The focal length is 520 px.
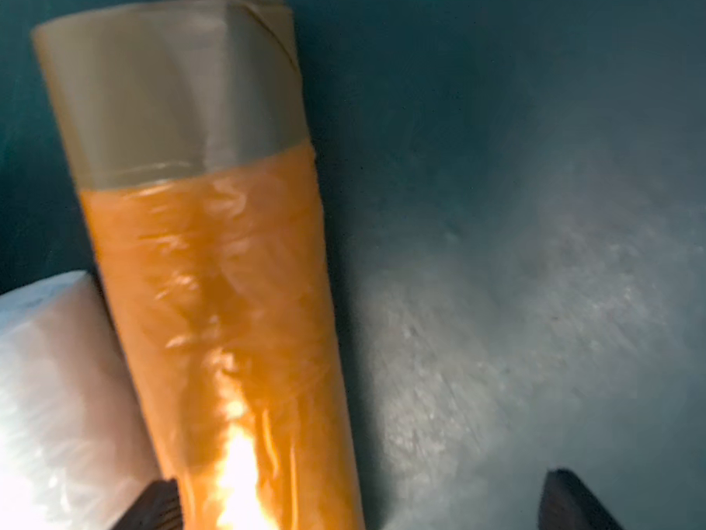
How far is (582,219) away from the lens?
121 mm

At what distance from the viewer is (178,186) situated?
86 mm

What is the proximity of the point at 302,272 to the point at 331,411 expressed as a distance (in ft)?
0.098

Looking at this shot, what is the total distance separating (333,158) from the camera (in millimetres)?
123

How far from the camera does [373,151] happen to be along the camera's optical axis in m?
0.122

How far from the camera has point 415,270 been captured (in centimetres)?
13.0

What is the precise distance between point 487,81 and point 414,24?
0.78 inches

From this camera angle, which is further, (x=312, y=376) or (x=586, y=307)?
(x=586, y=307)

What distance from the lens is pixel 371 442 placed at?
148 mm

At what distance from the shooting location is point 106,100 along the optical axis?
0.268 feet

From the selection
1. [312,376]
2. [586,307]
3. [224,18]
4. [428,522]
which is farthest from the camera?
[428,522]

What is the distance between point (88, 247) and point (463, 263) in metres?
0.099

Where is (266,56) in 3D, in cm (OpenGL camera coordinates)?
(-1.5, 3.3, -8.7)

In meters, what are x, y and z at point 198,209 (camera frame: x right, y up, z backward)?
(-0.026, 0.009, -0.087)

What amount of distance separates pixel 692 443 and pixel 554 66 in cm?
9.4

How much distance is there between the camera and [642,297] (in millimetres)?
125

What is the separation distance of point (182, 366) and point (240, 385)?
0.037 feet

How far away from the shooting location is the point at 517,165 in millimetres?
119

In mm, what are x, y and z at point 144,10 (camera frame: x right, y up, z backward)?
(-33, 37, -78)

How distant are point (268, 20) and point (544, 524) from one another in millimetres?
99

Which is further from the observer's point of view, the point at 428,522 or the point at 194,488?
the point at 428,522

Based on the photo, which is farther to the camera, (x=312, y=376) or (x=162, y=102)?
(x=312, y=376)

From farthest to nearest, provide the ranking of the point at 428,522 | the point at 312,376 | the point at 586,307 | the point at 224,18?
the point at 428,522, the point at 586,307, the point at 312,376, the point at 224,18
